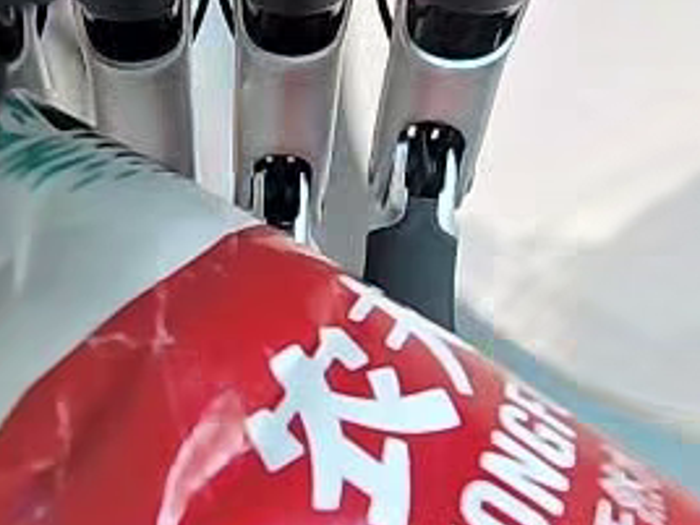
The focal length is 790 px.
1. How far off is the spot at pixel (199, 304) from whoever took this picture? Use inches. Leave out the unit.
3.2
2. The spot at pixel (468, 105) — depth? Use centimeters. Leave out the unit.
13.0
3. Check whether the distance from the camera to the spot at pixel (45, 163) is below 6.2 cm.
no
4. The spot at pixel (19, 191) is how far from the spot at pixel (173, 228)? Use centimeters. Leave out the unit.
1.8
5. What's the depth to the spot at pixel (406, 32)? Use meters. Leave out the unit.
0.122
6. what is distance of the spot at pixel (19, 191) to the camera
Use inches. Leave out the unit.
3.4
